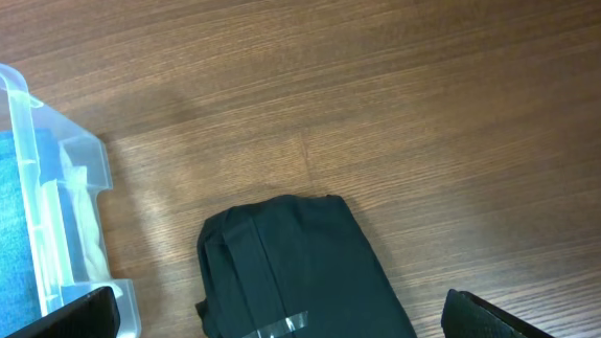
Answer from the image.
What is the fingertip distance to the dark garment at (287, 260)? -> 22.1 cm
